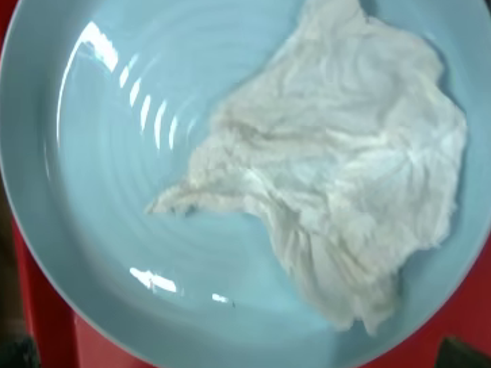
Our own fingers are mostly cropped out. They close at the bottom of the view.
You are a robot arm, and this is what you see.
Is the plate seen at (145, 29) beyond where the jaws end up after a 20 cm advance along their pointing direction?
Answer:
nope
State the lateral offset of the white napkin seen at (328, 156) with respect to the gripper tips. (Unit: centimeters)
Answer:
That's 3.3 cm right.
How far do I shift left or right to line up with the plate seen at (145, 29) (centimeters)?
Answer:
3.6 cm left or so.
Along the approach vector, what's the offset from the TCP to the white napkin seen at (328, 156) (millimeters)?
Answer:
80 mm ahead.
